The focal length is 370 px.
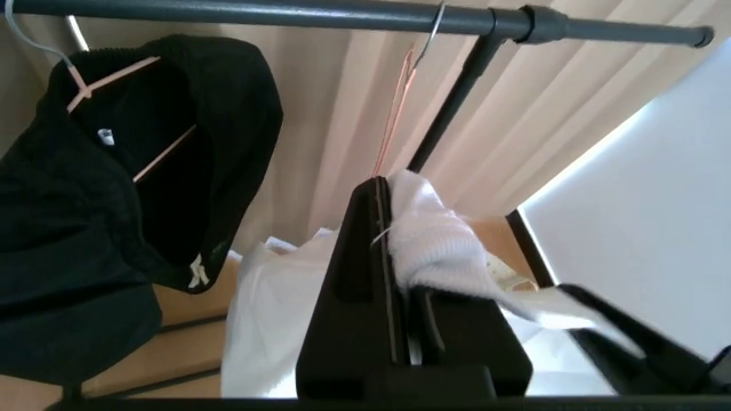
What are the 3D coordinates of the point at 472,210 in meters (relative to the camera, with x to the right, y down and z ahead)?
(0.399, 0.031, 1.382)

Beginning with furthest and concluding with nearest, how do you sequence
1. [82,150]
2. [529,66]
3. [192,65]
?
[529,66]
[192,65]
[82,150]

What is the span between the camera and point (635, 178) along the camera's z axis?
1189 millimetres

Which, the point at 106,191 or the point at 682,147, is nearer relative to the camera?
the point at 106,191

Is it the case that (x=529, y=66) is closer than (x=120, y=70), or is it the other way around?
(x=120, y=70)

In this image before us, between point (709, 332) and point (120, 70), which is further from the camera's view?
point (709, 332)

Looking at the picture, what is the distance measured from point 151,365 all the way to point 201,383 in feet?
0.537

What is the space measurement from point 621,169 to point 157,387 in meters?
1.617

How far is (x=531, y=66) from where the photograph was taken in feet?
2.593

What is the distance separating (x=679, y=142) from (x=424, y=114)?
0.778 metres

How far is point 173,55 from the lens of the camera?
40.3cm

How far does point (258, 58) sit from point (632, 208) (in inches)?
49.38

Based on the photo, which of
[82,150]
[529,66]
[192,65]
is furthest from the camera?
[529,66]

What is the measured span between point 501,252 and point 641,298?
50.4cm

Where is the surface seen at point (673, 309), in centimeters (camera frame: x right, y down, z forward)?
(91.0, 32.0, 109.0)

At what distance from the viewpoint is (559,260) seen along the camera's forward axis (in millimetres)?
1521

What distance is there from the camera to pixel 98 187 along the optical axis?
30.5 cm

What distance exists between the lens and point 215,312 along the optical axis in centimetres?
127.3

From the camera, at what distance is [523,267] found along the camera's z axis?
1.577 metres

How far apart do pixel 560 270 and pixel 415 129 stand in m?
1.002

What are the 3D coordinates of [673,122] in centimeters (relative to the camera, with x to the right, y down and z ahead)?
(89.1, -22.8, 107.2)

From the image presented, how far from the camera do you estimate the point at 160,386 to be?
1.107m

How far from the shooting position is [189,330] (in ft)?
4.019
